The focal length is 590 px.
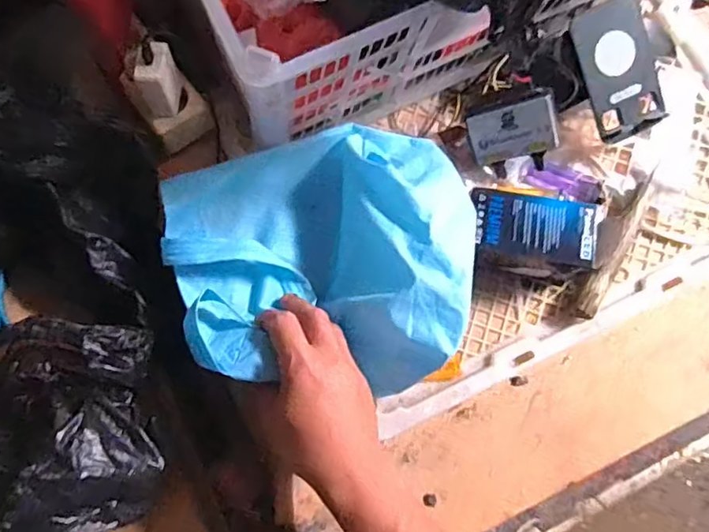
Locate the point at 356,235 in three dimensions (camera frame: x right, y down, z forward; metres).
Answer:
(0.001, -0.026, 0.504)

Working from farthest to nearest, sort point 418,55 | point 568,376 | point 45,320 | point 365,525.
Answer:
point 568,376 → point 418,55 → point 45,320 → point 365,525

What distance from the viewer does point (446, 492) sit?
520 millimetres

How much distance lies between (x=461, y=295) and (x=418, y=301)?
3.4cm

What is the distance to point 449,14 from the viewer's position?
448 millimetres

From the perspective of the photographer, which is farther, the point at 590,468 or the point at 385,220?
the point at 590,468

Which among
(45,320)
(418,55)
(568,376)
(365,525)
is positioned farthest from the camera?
(568,376)

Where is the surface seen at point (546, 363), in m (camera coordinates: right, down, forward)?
(0.176, 0.089, 0.554)

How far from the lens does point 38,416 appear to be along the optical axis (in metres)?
0.445

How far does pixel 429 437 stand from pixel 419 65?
33.3 cm

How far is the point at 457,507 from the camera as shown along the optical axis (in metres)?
0.518

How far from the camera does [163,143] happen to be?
0.533 meters

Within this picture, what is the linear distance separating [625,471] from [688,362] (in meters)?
0.117

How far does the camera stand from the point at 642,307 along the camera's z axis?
0.577 metres

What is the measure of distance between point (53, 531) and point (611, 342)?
0.498 metres

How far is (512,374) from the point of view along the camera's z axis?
54.5cm

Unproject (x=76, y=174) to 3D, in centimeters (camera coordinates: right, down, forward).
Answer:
(-24.2, -8.0, 50.0)

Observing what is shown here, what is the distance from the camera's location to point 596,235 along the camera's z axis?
1.746ft

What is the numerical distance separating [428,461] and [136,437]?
0.251m

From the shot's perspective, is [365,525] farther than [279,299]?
No

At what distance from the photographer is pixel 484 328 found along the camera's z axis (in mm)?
559

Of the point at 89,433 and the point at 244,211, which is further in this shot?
the point at 244,211

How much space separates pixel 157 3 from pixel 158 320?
0.329m
